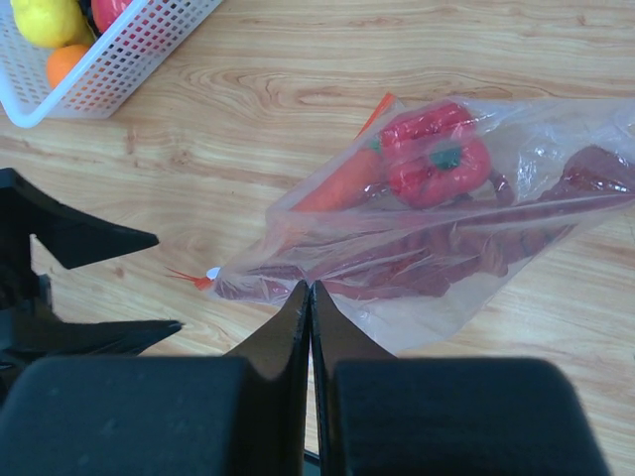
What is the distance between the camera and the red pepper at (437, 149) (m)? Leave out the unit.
0.341
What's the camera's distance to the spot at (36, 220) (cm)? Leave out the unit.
27.3
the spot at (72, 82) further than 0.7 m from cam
No.
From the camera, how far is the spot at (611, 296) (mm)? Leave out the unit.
304
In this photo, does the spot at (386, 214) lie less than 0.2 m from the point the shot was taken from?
No.
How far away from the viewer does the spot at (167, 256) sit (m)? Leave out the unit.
0.468
